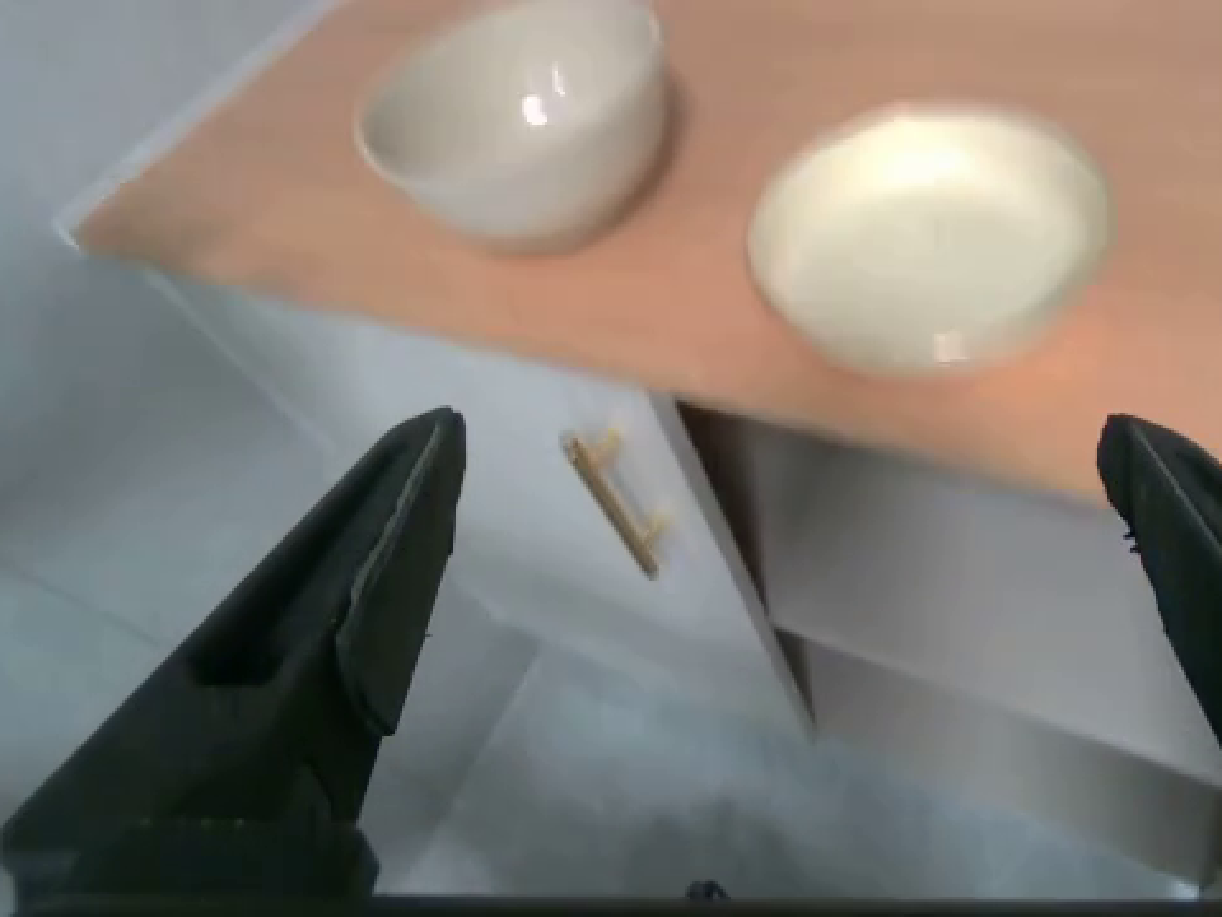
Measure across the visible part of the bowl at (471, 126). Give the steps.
Real size ≈ 14.3 cm
Opposite edges: (357, 126), (668, 126)
Size in pixels = 668 − 357 = 311 px
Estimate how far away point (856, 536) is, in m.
0.66
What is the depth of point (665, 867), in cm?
95.1
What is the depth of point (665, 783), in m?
1.00
